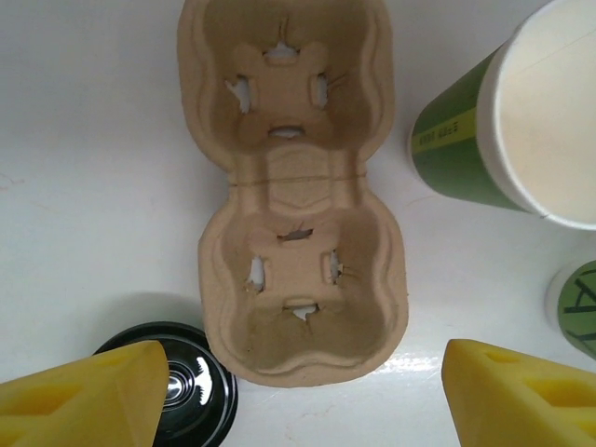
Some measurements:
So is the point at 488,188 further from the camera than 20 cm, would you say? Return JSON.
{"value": false}

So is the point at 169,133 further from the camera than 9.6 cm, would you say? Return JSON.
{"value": true}

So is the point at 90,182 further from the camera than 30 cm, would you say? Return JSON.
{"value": false}

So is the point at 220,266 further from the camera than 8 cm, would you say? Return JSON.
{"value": true}

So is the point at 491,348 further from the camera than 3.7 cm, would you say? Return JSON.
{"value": true}

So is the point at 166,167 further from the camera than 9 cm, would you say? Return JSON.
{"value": true}

